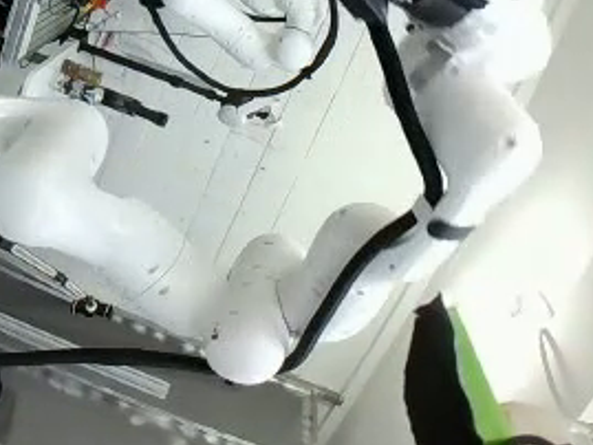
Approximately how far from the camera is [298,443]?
423.6cm

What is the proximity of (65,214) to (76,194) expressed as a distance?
0.027m

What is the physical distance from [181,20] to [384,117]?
6.111ft

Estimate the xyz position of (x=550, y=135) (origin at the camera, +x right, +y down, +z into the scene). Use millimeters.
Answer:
(1107, -348, 3346)

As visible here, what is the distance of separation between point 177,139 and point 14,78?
1.657 metres

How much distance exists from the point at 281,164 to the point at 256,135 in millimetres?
191

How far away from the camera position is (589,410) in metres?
2.288

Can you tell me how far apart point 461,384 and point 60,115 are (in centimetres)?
88.8

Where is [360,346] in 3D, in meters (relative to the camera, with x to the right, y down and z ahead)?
(0.368, 0.696, 4.442)

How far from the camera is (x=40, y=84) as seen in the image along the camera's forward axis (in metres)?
2.137

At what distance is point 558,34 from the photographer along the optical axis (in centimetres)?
358.4

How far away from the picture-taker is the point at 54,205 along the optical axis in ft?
2.861

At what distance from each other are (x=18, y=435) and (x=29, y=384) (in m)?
0.361

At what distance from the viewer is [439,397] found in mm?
127

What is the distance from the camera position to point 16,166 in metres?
0.859

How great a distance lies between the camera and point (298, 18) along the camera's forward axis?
2.077 meters

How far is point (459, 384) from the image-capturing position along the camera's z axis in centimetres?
12.2

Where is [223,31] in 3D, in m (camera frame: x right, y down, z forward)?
(-0.184, -0.496, 2.036)
